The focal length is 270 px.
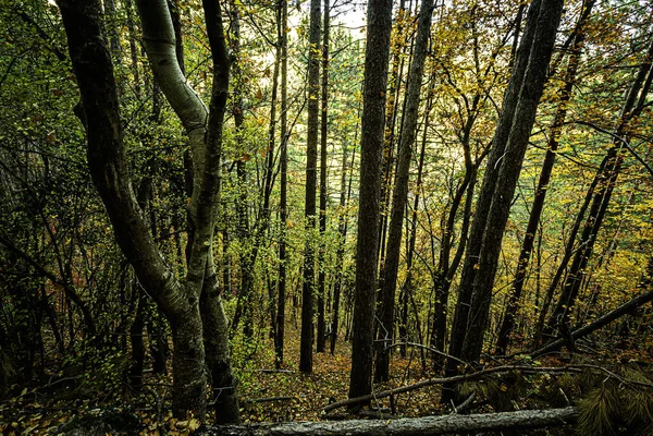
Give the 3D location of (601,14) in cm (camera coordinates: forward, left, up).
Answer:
(535, -551, 407)

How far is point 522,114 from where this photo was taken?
368cm

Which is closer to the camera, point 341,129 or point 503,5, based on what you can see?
point 503,5

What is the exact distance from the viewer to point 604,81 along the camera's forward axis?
6.12m

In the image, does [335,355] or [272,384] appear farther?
[335,355]

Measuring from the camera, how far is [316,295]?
868 centimetres

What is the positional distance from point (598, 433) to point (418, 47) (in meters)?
6.53

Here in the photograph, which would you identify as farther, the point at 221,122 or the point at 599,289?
the point at 599,289

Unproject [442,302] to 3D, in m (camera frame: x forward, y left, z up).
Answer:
(8.30, -3.61, -2.63)

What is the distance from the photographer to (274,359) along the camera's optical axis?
28.0 feet

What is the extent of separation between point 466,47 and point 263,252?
743 centimetres

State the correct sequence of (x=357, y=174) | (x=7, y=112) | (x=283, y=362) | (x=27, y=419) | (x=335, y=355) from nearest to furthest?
(x=27, y=419)
(x=7, y=112)
(x=283, y=362)
(x=335, y=355)
(x=357, y=174)

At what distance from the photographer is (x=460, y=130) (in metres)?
8.00

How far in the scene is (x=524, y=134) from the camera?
367cm

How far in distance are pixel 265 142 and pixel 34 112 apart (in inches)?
138

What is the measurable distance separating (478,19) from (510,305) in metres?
6.90

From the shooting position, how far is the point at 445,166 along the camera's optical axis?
10797 millimetres

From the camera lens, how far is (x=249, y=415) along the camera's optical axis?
467 cm

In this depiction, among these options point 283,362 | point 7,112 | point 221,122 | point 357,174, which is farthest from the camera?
point 357,174

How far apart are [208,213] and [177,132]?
9.30ft

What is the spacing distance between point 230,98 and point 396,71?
5.32 metres

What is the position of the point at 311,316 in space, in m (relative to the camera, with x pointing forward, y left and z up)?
(8.28, 0.46, -3.06)

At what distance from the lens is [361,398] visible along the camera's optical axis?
3457 mm
